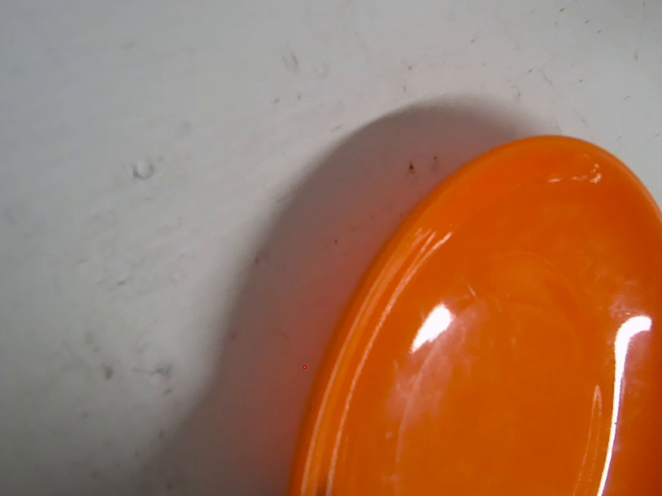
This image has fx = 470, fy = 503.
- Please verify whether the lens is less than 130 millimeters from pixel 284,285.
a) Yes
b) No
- a
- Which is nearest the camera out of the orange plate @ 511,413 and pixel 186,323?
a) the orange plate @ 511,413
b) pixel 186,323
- b
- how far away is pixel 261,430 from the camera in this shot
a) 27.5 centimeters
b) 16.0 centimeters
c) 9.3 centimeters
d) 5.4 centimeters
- c
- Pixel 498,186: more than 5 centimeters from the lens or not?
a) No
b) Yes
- b
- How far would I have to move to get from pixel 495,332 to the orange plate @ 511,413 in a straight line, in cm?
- 2.4 centimeters
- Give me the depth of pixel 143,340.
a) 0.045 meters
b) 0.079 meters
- b
